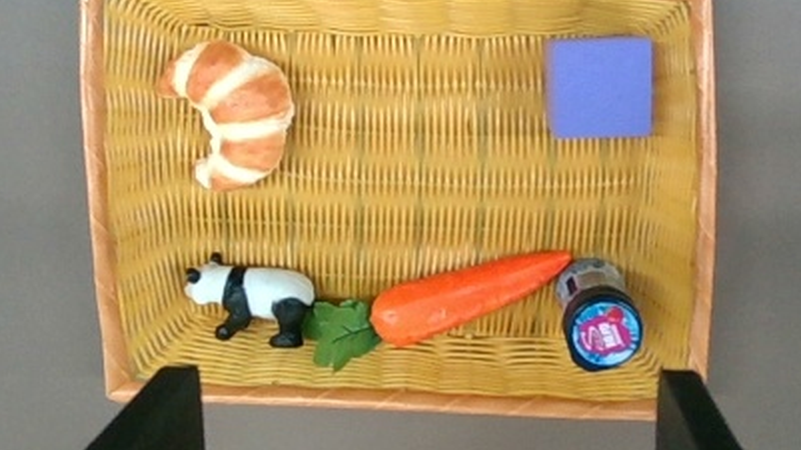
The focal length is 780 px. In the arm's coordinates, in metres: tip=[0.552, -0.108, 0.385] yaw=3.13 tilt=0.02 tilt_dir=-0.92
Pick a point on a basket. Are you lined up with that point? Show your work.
Basket: at (424, 165)
Spot straight below the gripper: (471, 171)
Error right in the picture ≈ -0.033 m
Error up in the picture ≈ 0.006 m
Picture right, in the arm's axes = (cos(yaw), sin(yaw)) = (cos(3.13), sin(3.13)) = (-1.000, 0.012)
Picture up, in the arm's axes = (-sin(yaw), cos(yaw)) = (-0.012, -1.000)
Move = error right × picture right + error up × picture up = -0.033 × (-1.000, 0.012) + 0.006 × (-0.012, -1.000) = (0.033, -0.006) m
Goal = tip + move = (0.552, -0.108) + (0.033, -0.006) = (0.585, -0.114) m
Length of the move = √(0.033² + (-0.006)²) = 0.034 m
Lined up (within 0.02 m)? 0.034 ≥ 0.02, so no
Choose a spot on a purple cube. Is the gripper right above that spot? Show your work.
Purple cube: at (598, 75)
Spot straight below the gripper: (471, 171)
Error right in the picture ≈ 0.080 m
Error up in the picture ≈ 0.068 m
Picture right, in the arm's axes = (cos(yaw), sin(yaw)) = (cos(3.13), sin(3.13)) = (-1.000, 0.012)
Picture up, in the arm's axes = (-sin(yaw), cos(yaw)) = (-0.012, -1.000)
Move = error right × picture right + error up × picture up = 0.080 × (-1.000, 0.012) + 0.068 × (-0.012, -1.000) = (-0.081, -0.067) m
Goal = tip + move = (0.552, -0.108) + (-0.081, -0.067) = (0.471, -0.175) m
Length of the move = √((-0.081)² + (-0.067)²) = 0.105 m
Lined up (within 0.02 m)? 0.105 ≥ 0.02, so no
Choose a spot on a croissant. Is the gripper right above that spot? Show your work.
Croissant: at (238, 93)
Spot straight below the gripper: (471, 171)
Error right in the picture ≈ -0.147 m
Error up in the picture ≈ 0.060 m
Picture right, in the arm's axes = (cos(yaw), sin(yaw)) = (cos(3.13), sin(3.13)) = (-1.000, 0.012)
Picture up, in the arm's axes = (-sin(yaw), cos(yaw)) = (-0.012, -1.000)
Move = error right × picture right + error up × picture up = -0.147 × (-1.000, 0.012) + 0.060 × (-0.012, -1.000) = (0.146, -0.062) m
Goal = tip + move = (0.552, -0.108) + (0.146, -0.062) = (0.698, -0.170) m
Length of the move = √(0.146² + (-0.062)²) = 0.159 m
Lined up (within 0.02 m)? 0.159 ≥ 0.02, so no
